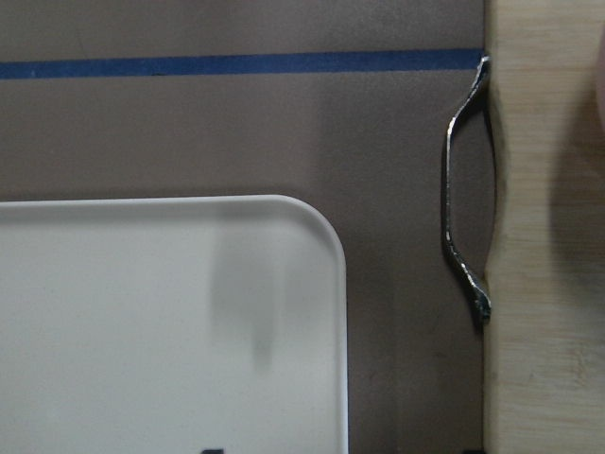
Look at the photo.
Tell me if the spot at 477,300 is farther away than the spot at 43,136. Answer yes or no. no
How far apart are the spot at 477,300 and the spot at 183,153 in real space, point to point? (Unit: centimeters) 15.6cm
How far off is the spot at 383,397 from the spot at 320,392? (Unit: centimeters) 2.8cm
